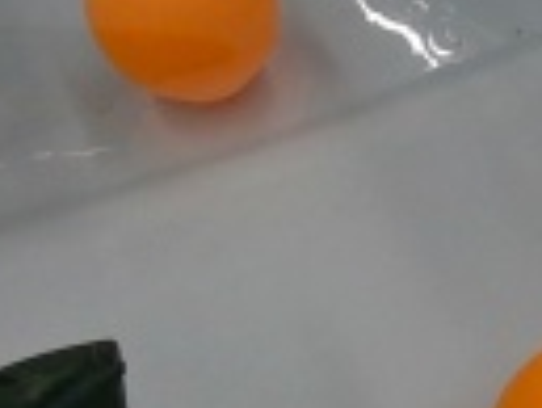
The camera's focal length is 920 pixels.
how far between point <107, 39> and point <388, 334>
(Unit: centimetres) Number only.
8.5
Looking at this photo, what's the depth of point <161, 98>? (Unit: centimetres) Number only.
22.9
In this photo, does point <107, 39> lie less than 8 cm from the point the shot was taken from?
No
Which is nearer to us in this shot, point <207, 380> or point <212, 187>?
point <207, 380>
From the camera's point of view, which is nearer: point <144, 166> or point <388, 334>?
point <388, 334>
